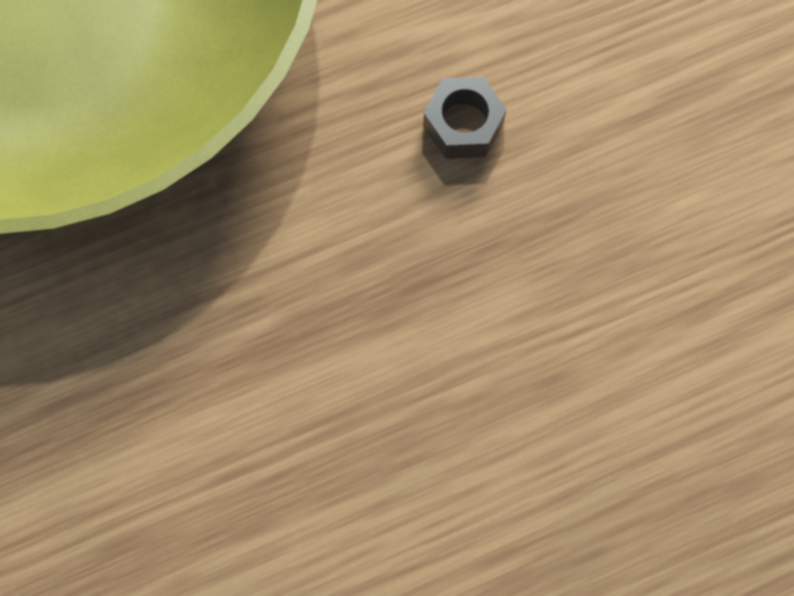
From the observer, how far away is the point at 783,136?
15.17 inches

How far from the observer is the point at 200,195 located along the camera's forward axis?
0.379 m

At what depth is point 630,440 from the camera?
0.364m

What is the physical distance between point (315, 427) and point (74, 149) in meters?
0.082

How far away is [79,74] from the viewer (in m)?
0.383

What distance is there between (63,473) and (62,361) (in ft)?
0.081

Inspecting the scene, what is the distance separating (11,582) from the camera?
353 mm

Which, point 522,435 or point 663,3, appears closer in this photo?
point 522,435

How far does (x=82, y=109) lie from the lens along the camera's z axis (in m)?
0.381

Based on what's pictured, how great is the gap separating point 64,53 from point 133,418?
0.086 m

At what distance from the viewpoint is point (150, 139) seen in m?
0.371

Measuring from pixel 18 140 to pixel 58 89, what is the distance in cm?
1.5

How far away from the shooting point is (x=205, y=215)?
37.8 cm

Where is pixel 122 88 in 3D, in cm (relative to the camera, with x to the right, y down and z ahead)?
(-6.2, -4.7, 38.2)

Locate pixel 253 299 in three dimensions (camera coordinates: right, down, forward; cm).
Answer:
(-3.1, 0.0, 37.2)

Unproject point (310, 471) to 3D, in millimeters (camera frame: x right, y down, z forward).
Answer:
(-18, 37, 361)

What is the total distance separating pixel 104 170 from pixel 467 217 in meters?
0.081

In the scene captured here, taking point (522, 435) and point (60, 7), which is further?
point (60, 7)

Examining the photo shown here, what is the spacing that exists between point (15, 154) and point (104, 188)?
0.029 metres

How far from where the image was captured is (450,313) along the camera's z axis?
372 millimetres
